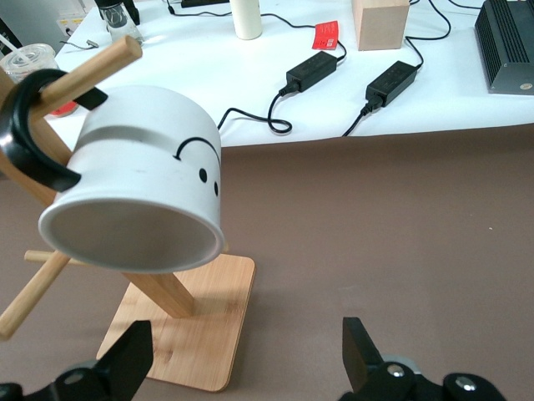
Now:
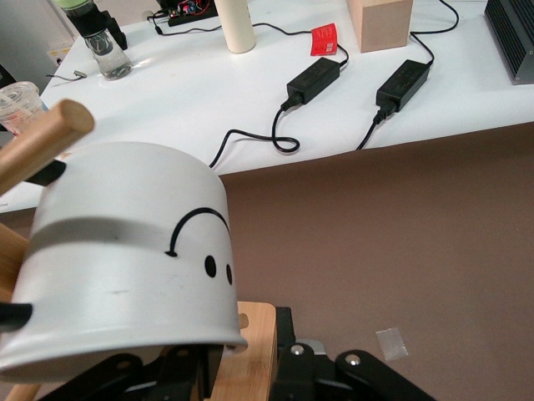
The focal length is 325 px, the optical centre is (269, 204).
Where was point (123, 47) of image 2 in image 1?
[136, 22]
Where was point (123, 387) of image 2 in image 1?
on the gripper
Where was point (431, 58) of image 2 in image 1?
[421, 62]
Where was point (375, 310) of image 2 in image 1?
[340, 270]
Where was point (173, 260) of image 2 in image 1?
[178, 161]
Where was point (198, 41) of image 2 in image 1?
[209, 24]
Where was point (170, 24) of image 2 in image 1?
[183, 5]
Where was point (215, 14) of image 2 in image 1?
[227, 1]
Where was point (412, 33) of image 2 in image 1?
[407, 38]
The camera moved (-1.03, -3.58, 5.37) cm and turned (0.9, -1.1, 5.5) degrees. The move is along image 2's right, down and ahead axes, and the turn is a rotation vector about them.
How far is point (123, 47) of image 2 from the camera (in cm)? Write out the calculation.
In image 1: (136, 22)
Lens distortion: small
With the camera's turn undone = (136, 22) rotated by (-0.9, 1.1, -5.5) degrees = (128, 43)
Parallax in x = 128 − 123 = 5 px, too small to triangulate
Depth ≈ 87.5 cm
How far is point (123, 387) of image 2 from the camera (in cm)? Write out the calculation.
In image 1: it moves with the camera, so can't triangulate
Depth ≈ 10.3 cm
